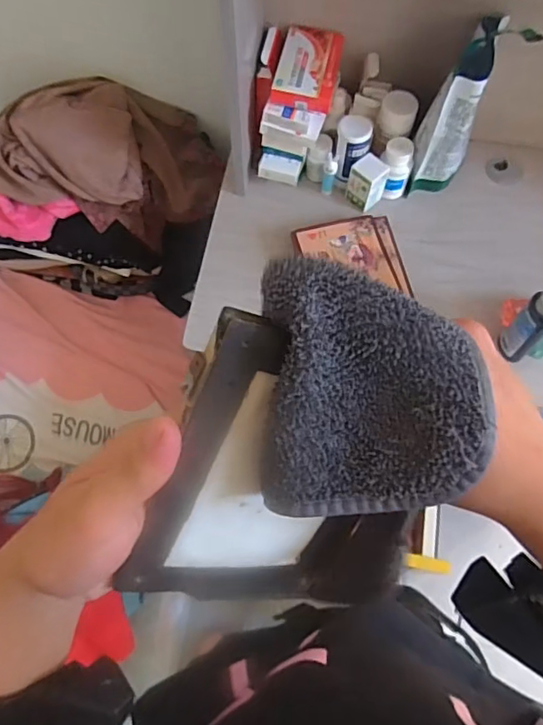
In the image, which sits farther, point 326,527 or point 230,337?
point 326,527

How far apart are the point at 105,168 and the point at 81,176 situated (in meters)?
0.039

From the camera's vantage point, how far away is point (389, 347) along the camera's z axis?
218mm

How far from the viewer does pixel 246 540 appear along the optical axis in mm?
290

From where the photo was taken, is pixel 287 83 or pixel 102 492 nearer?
pixel 102 492

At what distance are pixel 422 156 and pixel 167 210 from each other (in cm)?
44.8

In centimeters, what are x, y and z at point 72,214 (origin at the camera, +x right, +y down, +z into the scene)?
(-32.3, -24.1, 87.8)

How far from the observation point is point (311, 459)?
241 mm

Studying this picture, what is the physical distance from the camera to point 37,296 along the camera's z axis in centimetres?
104.0

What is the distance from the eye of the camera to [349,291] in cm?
22.0

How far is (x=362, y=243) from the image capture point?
76.5 cm

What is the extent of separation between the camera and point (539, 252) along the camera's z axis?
2.619 feet

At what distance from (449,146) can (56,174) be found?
0.588m

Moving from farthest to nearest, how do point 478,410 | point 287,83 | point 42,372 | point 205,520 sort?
1. point 42,372
2. point 287,83
3. point 205,520
4. point 478,410

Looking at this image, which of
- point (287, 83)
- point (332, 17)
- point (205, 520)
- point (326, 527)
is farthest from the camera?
point (332, 17)

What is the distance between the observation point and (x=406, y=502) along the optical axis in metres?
0.240

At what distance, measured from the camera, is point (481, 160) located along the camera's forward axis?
0.865 metres

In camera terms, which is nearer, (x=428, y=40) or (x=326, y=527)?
(x=326, y=527)

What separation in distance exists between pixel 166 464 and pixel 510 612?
0.190 meters

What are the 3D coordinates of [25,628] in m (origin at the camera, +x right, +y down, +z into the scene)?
(-0.118, 0.127, 0.258)

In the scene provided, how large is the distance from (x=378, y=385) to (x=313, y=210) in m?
0.643

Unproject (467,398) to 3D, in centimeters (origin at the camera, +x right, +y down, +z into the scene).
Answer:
(7.9, 1.5, 21.6)

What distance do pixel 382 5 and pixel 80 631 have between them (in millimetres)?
955
